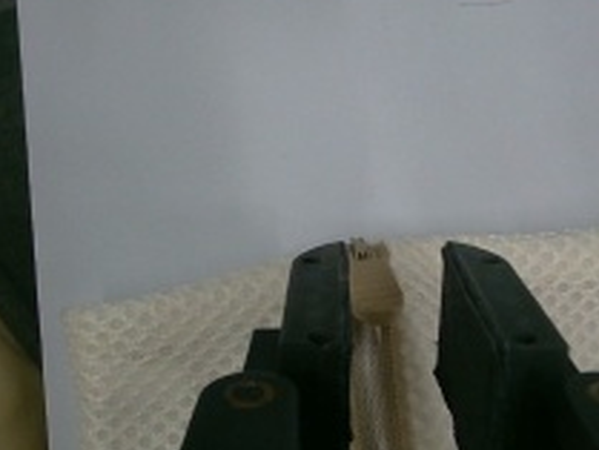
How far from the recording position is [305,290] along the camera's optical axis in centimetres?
8.7

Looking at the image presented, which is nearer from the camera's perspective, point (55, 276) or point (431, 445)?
point (431, 445)

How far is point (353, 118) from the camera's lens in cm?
15.6

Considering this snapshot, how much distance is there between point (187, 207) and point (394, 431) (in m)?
0.07

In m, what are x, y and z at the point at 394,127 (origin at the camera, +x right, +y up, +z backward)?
(0.024, 0.024, -0.156)

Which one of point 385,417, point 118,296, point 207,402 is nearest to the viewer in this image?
point 207,402

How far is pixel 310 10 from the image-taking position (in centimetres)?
16.2

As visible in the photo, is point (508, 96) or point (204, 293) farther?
point (508, 96)

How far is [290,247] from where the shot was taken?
0.15 meters

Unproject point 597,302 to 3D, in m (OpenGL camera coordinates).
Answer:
(0.068, -0.018, -0.137)

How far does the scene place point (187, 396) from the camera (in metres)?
0.13

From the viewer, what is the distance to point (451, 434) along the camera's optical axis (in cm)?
12.6

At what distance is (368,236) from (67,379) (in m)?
0.08

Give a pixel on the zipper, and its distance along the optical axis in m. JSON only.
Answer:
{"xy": [365, 282], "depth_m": 0.125}

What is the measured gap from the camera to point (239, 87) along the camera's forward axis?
158mm

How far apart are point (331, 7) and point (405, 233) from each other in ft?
0.20

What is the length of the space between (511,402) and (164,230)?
101 mm

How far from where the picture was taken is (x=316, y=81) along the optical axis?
0.16 meters
